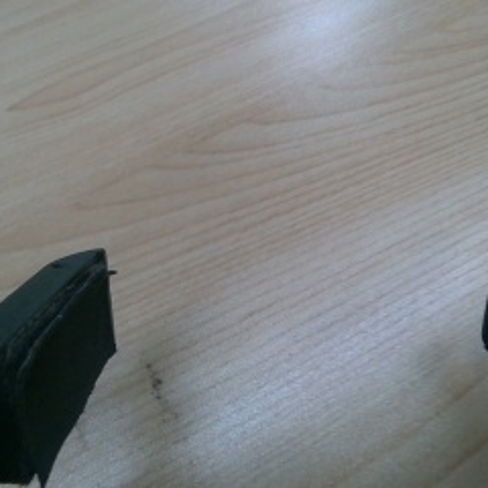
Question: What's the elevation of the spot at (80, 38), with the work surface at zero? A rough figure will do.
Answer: Its height is 0 mm.

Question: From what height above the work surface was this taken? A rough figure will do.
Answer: The camera is at 113 mm.

